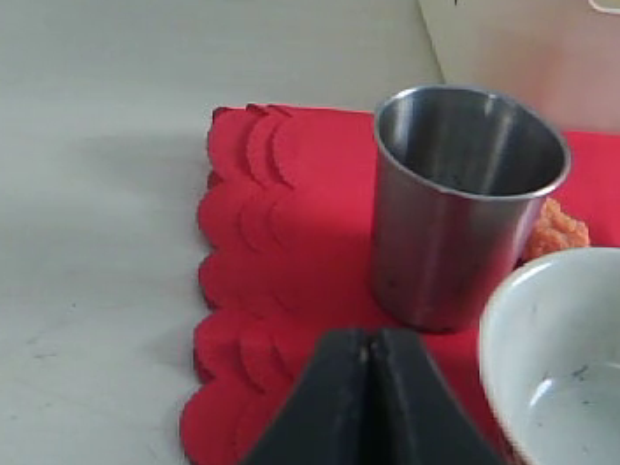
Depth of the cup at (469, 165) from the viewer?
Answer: Approximately 35.8 cm.
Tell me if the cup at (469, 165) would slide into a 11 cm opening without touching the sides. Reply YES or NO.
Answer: YES.
